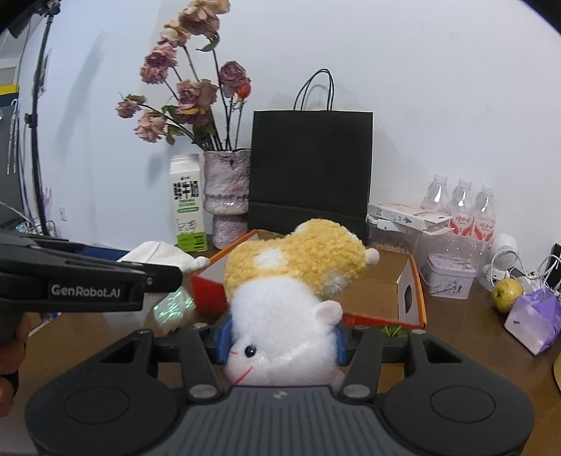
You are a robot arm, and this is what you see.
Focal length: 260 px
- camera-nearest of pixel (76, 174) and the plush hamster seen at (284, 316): The plush hamster seen at (284, 316)
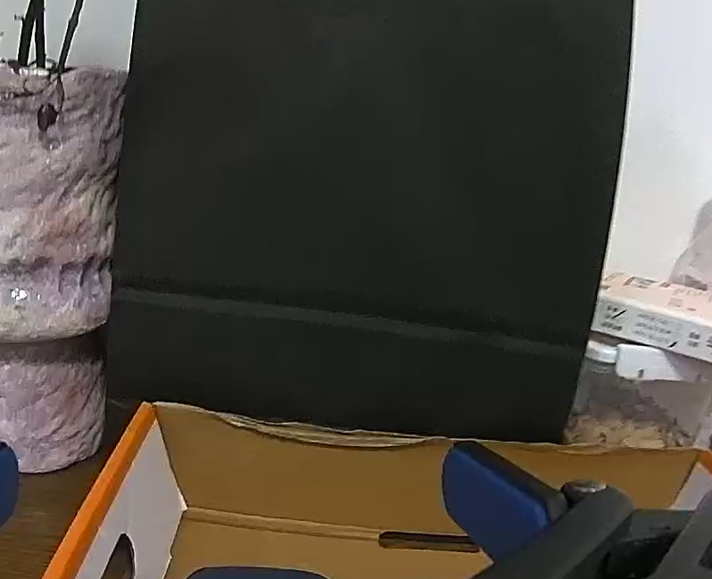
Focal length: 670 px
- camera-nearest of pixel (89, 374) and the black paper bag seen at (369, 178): The black paper bag seen at (369, 178)
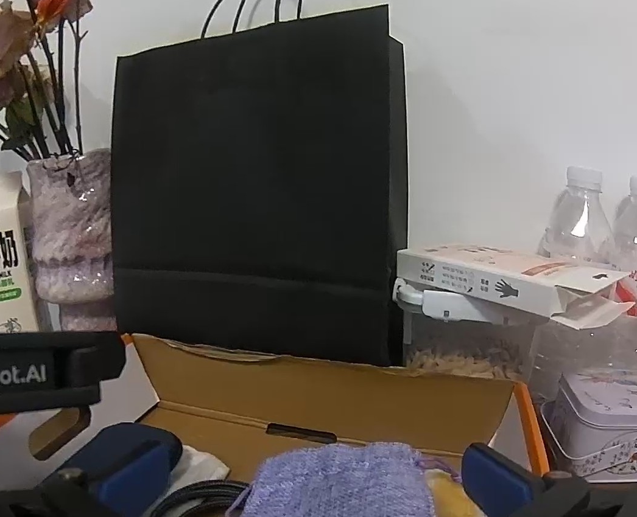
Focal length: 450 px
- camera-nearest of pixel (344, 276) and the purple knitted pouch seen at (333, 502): The purple knitted pouch seen at (333, 502)
